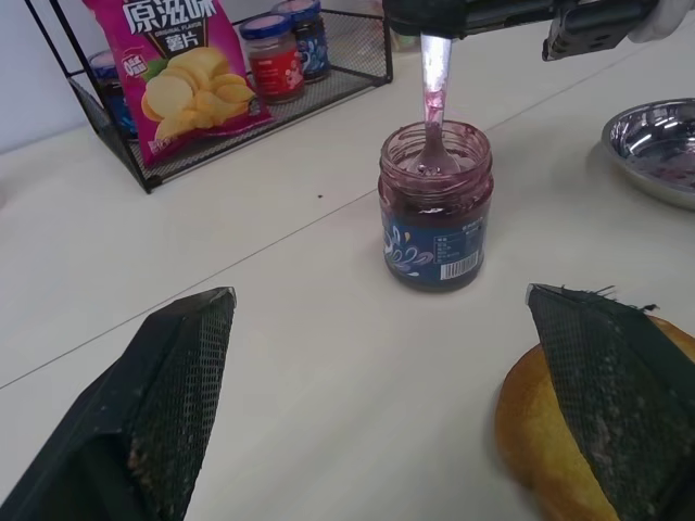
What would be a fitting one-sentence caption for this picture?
A utensil dips into an open glass jar on a white table while a dark gripper hovers near a piece of bread.
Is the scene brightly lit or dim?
Brightly lit
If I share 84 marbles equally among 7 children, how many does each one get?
Each child gets 12 marbles.
distance from camera to the small silvery metal spoon at column 433, row 105 (millimetres)? Format: JSON
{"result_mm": 209}
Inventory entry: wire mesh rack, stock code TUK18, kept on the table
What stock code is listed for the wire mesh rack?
TUK18
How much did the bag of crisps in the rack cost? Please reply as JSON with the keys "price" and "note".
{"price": null, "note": "The photo doesn't show what the bag cost, so I can't tell."}
